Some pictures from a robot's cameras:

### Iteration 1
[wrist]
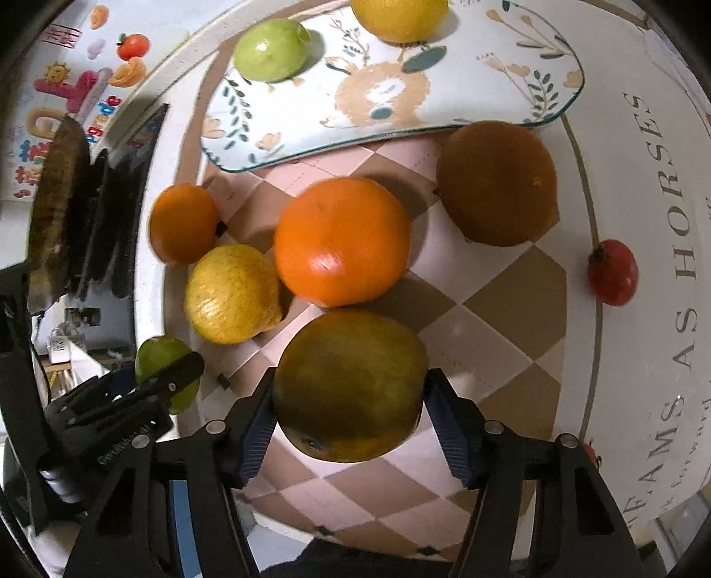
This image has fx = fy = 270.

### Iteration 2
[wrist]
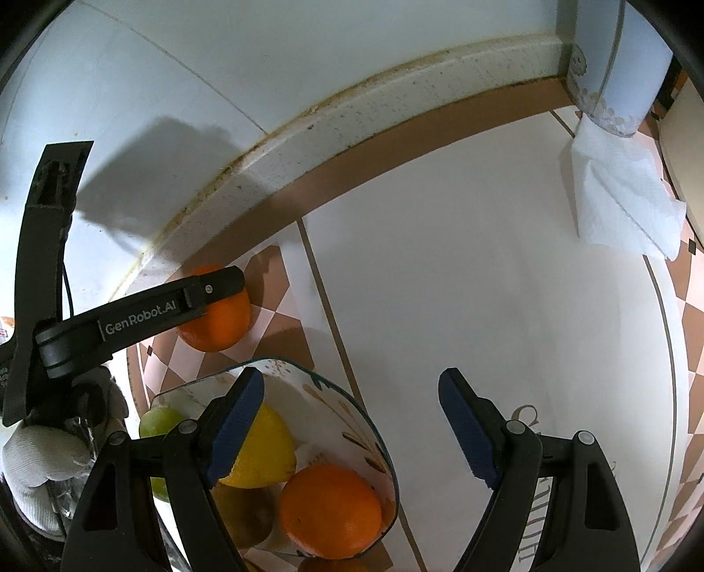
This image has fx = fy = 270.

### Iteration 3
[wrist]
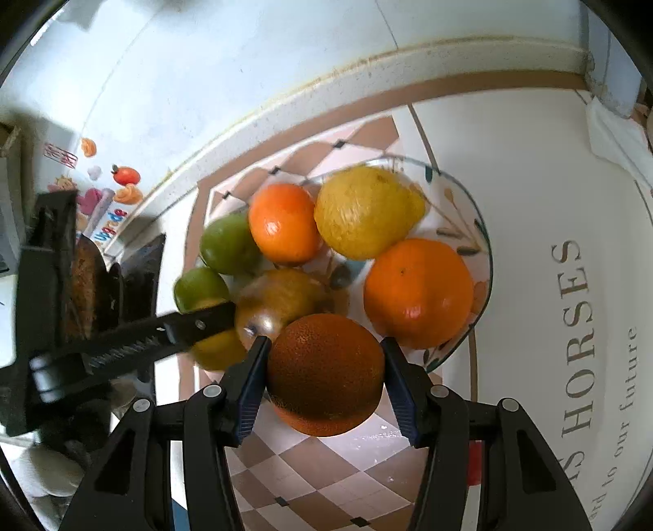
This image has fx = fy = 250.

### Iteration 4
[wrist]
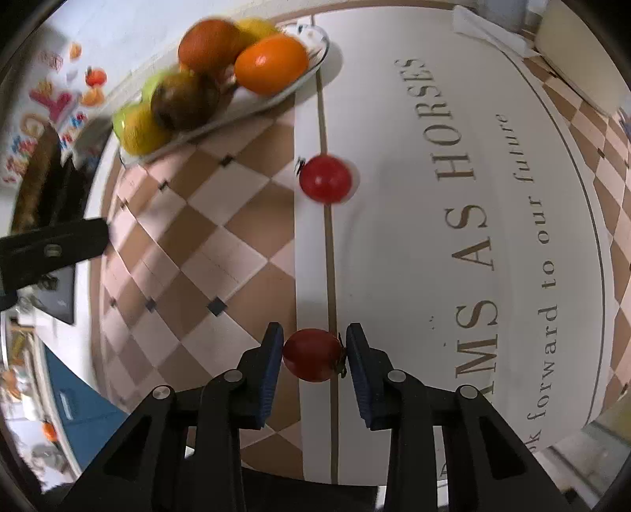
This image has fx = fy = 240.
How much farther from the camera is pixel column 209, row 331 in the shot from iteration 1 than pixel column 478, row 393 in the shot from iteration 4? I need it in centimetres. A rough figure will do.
7
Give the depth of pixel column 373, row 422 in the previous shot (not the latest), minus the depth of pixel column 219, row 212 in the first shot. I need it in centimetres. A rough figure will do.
-3
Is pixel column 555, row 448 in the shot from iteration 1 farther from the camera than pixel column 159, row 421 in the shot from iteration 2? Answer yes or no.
No
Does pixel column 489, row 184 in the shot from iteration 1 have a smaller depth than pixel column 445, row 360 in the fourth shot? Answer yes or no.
Yes
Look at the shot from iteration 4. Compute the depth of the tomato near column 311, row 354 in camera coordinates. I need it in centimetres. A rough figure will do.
11
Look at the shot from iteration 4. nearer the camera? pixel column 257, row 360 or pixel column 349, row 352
pixel column 257, row 360
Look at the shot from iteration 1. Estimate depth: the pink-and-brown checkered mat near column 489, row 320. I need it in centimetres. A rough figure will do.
13
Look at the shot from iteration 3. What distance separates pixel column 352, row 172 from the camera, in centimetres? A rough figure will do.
14
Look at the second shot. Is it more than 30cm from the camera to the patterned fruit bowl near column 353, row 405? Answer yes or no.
No
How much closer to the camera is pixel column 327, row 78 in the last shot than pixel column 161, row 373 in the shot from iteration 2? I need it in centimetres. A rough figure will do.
8
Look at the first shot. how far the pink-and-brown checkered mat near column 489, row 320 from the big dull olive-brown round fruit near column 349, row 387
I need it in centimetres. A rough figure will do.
8
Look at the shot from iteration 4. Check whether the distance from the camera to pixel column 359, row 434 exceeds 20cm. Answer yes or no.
No
